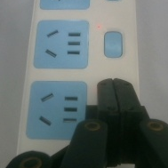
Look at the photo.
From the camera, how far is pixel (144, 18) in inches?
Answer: Roughly 6.2 in.
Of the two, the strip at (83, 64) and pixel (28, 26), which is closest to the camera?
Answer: The strip at (83, 64).
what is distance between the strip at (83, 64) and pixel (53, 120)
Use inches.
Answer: Roughly 1.5 in.
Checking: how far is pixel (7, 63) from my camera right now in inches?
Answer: Roughly 6.2 in.
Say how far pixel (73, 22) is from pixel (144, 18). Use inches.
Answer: Roughly 2.6 in.
